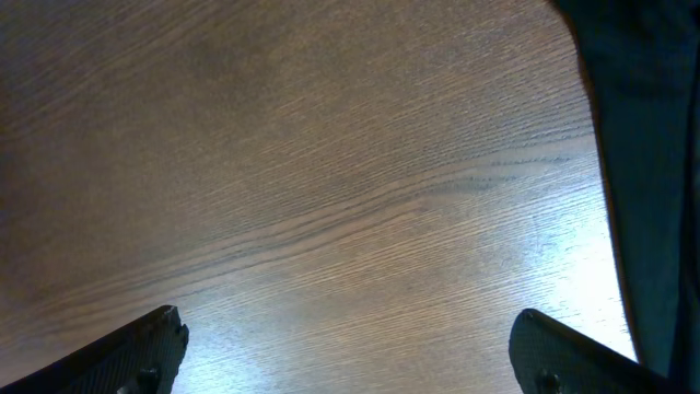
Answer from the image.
Along the camera's viewing axis, pixel (71, 175) is 29 cm out.
The z-distance from the camera to the dark cloth seen at (651, 164) is 21 cm.
The camera is separated from pixel (533, 162) by 23 cm.
Comparing how far pixel (457, 111) and pixel (138, 178) are from the camera, the farther is pixel (138, 178).
The distance separating the dark cloth seen at (651, 164) and pixel (436, 232) is roughly 13 cm.
The scene depth at pixel (436, 232) is 25 cm.
The estimated depth of pixel (243, 201) from the camera is 27 cm.
The distance between the camera and pixel (669, 36) comes out to 19 cm.
